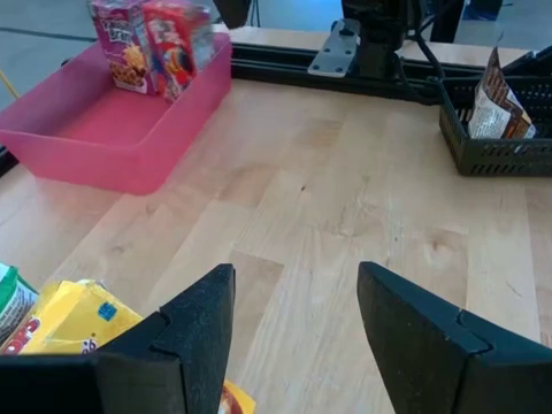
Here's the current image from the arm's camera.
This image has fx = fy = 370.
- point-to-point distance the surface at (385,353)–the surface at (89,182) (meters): 0.373
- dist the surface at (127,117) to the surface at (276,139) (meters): 0.204
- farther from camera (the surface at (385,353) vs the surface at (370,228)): surface at (370,228)
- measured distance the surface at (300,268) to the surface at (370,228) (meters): 0.076
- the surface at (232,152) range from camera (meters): 0.419
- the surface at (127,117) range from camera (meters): 0.479
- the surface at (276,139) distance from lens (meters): 0.432
